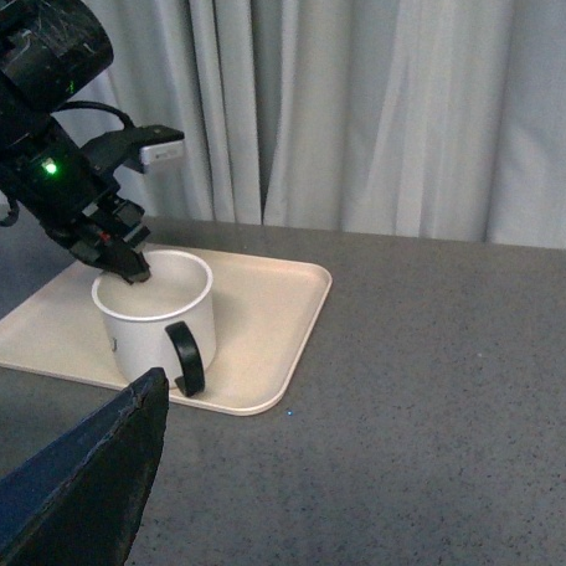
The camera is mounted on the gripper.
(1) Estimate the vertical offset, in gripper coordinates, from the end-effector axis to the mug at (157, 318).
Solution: down by 14.7 cm
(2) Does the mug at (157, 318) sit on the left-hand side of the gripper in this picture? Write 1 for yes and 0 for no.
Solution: 1
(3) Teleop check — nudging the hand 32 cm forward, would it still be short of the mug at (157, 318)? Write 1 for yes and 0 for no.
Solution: 0
